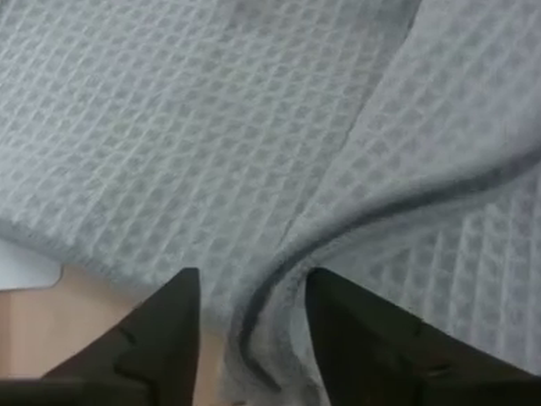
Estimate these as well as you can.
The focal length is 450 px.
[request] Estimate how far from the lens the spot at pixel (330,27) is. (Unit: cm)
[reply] approximately 18.2 centimeters
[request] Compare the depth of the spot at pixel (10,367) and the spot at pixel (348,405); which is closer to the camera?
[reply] the spot at pixel (348,405)
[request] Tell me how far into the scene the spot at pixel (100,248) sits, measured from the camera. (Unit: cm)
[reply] approximately 14.9 centimeters
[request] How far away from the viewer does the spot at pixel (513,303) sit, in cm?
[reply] approximately 14.2 centimeters
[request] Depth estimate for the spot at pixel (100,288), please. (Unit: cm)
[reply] approximately 14.8 centimeters
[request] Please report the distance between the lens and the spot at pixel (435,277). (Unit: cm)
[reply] approximately 13.9 centimeters
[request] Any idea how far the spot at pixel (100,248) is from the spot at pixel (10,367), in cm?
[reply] approximately 4.8 centimeters
